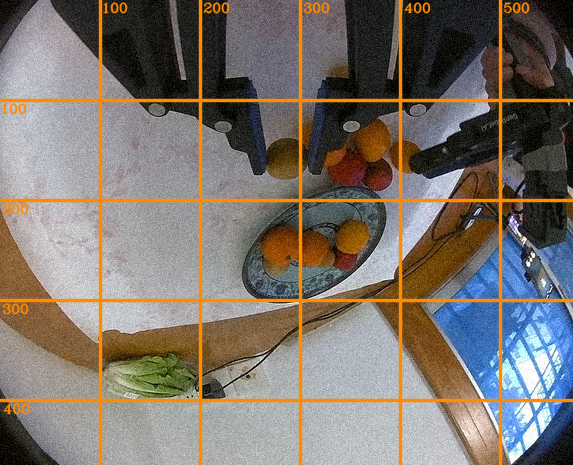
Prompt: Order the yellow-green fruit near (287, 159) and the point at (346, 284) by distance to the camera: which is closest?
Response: the yellow-green fruit near (287, 159)

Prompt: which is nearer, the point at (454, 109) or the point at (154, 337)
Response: the point at (454, 109)

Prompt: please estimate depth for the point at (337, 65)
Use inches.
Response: 4.9 inches

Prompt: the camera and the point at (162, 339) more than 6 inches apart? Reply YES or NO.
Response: YES

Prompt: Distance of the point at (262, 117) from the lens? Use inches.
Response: 5.3 inches

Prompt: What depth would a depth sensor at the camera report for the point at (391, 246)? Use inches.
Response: 13.6 inches

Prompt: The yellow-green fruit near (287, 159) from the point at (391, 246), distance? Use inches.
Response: 11.6 inches

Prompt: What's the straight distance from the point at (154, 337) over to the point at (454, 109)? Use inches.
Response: 21.4 inches

